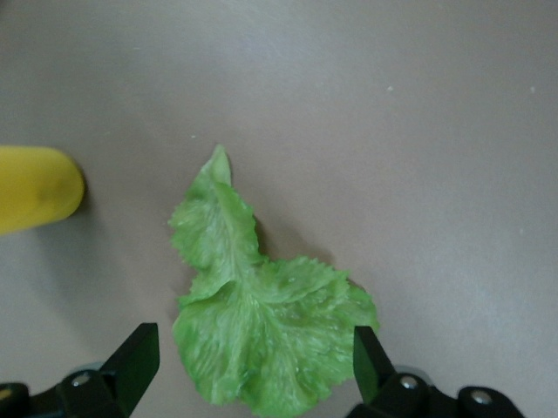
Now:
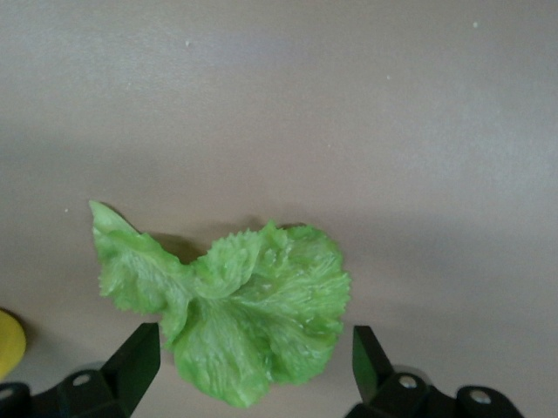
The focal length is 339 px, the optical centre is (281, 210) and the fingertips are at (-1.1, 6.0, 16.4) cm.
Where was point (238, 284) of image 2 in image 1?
[282, 300]
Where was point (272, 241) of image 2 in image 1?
[332, 286]
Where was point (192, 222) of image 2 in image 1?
[279, 221]
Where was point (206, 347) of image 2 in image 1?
[215, 328]
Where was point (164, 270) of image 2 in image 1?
[234, 242]
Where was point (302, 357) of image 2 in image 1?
[284, 398]
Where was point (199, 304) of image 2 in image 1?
[233, 288]
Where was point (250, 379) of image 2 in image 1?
[229, 382]
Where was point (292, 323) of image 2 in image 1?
[293, 362]
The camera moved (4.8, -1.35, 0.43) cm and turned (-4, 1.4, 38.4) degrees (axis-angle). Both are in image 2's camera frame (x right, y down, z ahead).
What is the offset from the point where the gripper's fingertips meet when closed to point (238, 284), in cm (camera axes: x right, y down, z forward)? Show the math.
Match in image 1: (282, 300)
Lens distortion: small
Without the rotation = (282, 300) rotated by (4, -1.4, -38.4) degrees = (322, 260)
Parallax in x = 322 - 238 = 84 px
Pixels from centre = 322 - 281 = 41 px
Depth = (focal length * move right - pixels from centre * move ahead) / parallax = (339 * 4.8 - 41 * 0.43) / 84 = (1627.2 - 17.63) / 84 = 1609.57 / 84 = 19.2 cm
Right of the camera = (x - centre x) * depth / focal length = (238 - 281) * 19.2 / 339 = -2.4 cm
Down from the camera = (y - centre y) * depth / focal length = (284 - 210) * 19.2 / 339 = 4.2 cm
From the fingertips = (right, down, depth) - fingertips = (-2.4, 4.2, 19.2) - (-1.1, 6.0, 16.4) = (-1.3, -1.8, 2.8) cm
Is that point where the fingertips would close? no
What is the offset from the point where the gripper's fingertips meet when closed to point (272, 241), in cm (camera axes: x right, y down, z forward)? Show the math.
Match in image 1: (332, 286)
Lens distortion: small
Without the rotation = (332, 286) rotated by (4, -1.4, -38.4) degrees = (352, 218)
Parallax in x = 352 - 272 = 80 px
Pixels from centre = 352 - 281 = 71 px
Depth = (focal length * move right - pixels from centre * move ahead) / parallax = (339 * 4.8 - 71 * 0.43) / 80 = (1627.2 - 30.53) / 80 = 1596.67 / 80 = 20.0 cm
Right of the camera = (x - centre x) * depth / focal length = (272 - 281) * 20.0 / 339 = -0.5 cm
Down from the camera = (y - centre y) * depth / focal length = (241 - 210) * 20.0 / 339 = 1.8 cm
From the fingertips = (right, down, depth) - fingertips = (-0.5, 1.8, 20.0) - (-1.1, 6.0, 16.4) = (0.6, -4.2, 3.6) cm
Is that point where the fingertips would close? no
